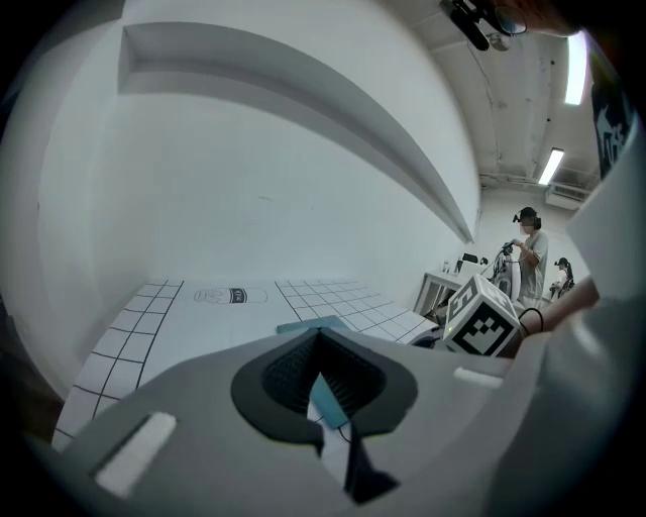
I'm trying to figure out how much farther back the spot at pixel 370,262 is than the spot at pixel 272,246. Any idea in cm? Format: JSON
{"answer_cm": 31.3}
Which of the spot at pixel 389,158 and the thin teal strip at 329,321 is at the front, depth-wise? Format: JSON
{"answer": "thin teal strip at 329,321"}
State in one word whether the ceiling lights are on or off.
On
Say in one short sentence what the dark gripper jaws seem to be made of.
They seem to be made of black rubber or soft plastic.
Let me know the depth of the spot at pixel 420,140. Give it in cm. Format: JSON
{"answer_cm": 57.5}
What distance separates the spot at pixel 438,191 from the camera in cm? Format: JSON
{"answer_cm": 102.7}
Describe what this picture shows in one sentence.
A fisheye view over a gripper with dark jaws shows a white table with black grid lines against a white wall, with people wearing headgear in the background at right.
